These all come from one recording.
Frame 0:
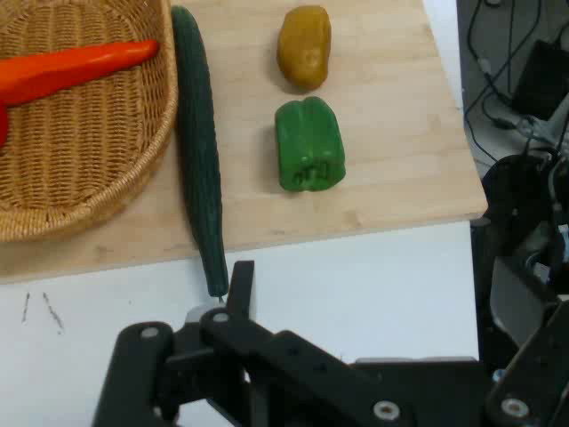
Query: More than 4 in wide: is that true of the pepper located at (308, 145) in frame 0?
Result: no
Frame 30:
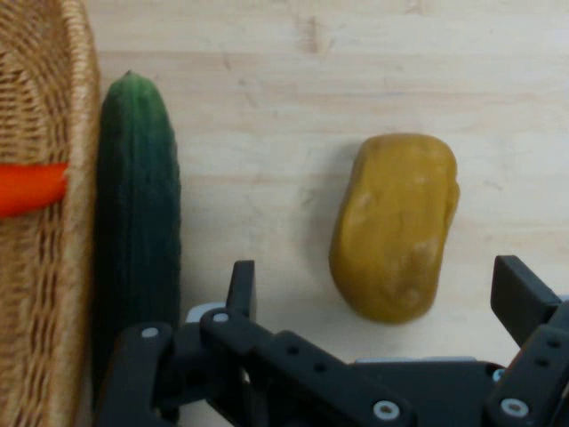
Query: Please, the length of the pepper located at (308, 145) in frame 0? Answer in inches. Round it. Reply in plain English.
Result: Somewhere around 3 in.
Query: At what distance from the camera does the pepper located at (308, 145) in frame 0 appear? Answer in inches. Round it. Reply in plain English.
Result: It's roughly 19 in from the lens.
